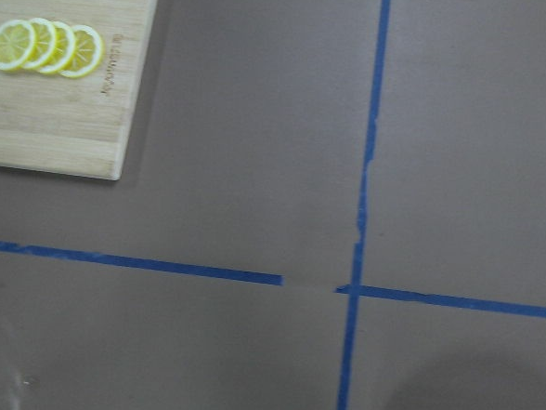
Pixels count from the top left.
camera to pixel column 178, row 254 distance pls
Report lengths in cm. About 43.9 cm.
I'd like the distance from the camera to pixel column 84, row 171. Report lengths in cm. About 44.1 cm.
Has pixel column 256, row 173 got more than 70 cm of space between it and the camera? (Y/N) N.
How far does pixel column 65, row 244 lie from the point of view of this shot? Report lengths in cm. About 44.6 cm.
